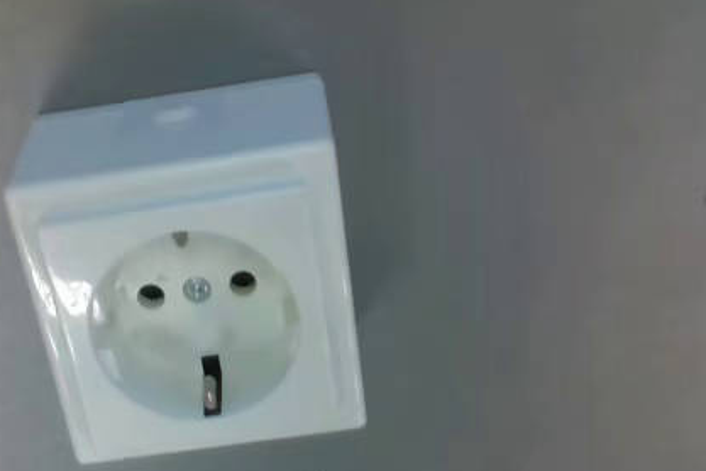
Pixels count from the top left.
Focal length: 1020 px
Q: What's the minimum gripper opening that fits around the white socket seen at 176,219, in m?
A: 0.058
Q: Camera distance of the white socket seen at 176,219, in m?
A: 0.182
